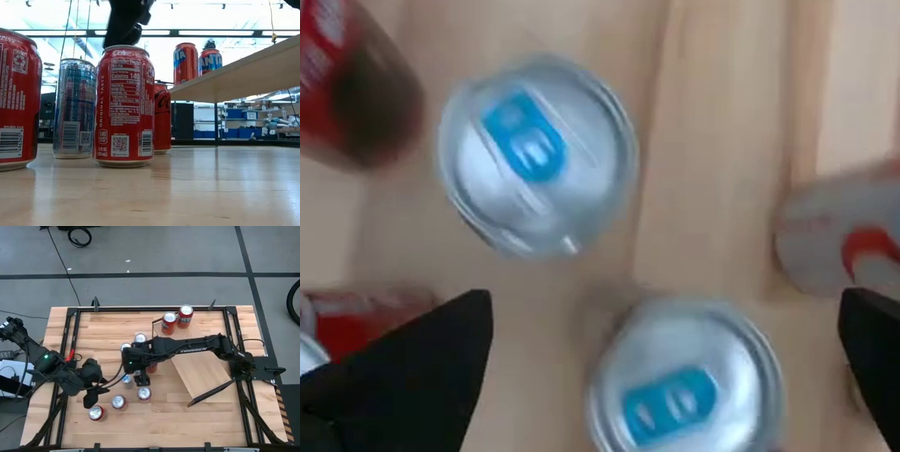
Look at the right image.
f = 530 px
[INFO] Gripper-view vertical move to the blue-tabbed can located at 684,398: Down
[INFO] the blue-tabbed can located at 684,398 observed depth: 13.6 centimeters
[INFO] fingertip-to-blue-tabbed can located at 684,398 lateral offset: 0.6 centimeters right
